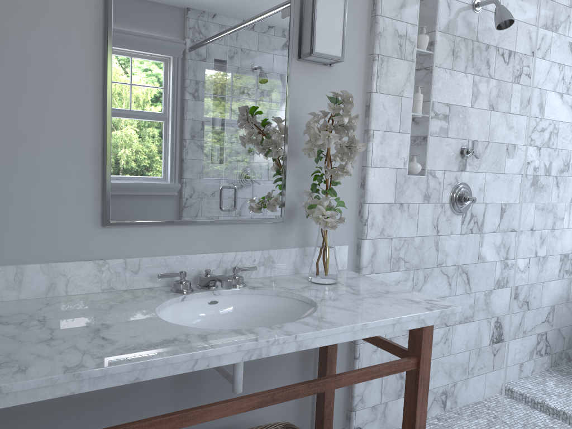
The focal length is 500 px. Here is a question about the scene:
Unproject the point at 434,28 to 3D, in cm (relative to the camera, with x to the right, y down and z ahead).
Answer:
(163, -205, 545)

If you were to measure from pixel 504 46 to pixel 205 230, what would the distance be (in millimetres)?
4579

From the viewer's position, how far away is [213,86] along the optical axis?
178 centimetres

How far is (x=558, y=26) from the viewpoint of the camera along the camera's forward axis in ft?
17.0

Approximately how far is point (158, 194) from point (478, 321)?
3489 millimetres

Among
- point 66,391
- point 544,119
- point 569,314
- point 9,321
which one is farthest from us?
point 544,119

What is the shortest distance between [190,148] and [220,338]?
2.47 feet

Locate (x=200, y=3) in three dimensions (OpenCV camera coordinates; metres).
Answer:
(-0.30, -0.73, 1.72)

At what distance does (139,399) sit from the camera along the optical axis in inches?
70.3

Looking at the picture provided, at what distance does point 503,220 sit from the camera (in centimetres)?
459

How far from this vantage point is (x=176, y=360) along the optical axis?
115cm

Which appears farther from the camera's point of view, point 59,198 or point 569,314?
point 569,314

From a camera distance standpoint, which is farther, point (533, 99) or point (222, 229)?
point (533, 99)

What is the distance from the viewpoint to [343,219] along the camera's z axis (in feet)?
5.81

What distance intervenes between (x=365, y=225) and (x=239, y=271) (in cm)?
63

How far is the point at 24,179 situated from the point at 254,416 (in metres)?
1.28

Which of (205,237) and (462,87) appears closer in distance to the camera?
(205,237)

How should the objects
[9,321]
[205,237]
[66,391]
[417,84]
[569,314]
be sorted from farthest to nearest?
1. [417,84]
2. [569,314]
3. [205,237]
4. [9,321]
5. [66,391]

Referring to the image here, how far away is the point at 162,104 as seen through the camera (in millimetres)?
1684

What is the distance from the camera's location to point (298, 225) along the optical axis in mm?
2069

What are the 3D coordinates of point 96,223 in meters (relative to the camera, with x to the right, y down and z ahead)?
(-0.63, 0.03, 1.64)

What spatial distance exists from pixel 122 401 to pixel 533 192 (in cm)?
423

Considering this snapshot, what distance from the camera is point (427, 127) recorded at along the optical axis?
16.8 ft
